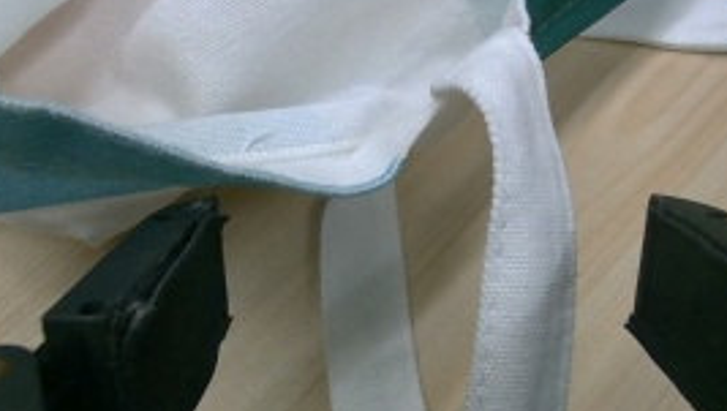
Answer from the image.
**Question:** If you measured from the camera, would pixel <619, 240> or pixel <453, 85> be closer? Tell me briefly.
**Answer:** Should be pixel <453, 85>.

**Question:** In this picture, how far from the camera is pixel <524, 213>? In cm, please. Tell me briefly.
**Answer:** It's about 9.0 cm away.

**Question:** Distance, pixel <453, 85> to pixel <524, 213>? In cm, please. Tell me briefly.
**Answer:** About 2.3 cm.

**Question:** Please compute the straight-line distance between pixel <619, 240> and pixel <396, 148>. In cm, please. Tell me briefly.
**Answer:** Roughly 7.9 cm in a straight line.

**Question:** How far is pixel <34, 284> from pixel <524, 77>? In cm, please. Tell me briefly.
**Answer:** ~13.4 cm

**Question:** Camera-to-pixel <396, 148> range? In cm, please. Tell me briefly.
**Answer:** The depth is 11.5 cm.

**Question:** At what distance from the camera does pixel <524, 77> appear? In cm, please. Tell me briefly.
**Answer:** 9.9 cm, roughly.

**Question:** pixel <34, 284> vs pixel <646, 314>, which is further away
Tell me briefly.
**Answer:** Pixel <34, 284> is farther.

